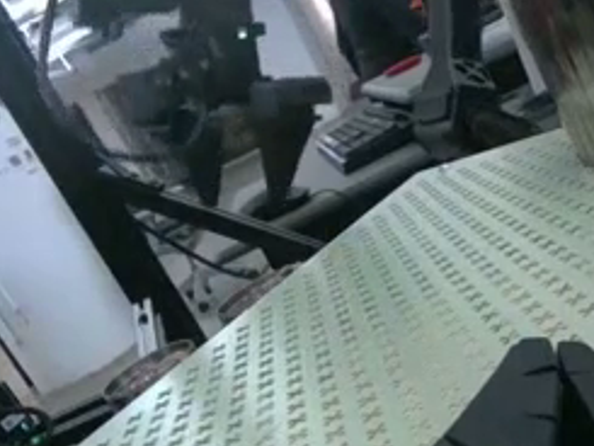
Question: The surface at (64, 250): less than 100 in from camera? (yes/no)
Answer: no

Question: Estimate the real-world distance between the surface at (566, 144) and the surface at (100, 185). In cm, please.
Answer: Roughly 54.4 cm.

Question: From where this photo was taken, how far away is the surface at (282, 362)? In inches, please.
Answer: The camera is 12.4 in from the surface at (282, 362).

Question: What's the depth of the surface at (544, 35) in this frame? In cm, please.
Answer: Roughly 32.2 cm from the viewpoint.

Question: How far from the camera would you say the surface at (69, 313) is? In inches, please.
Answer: Roughly 159.0 in.

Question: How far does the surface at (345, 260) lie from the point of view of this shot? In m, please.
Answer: 0.417 m.

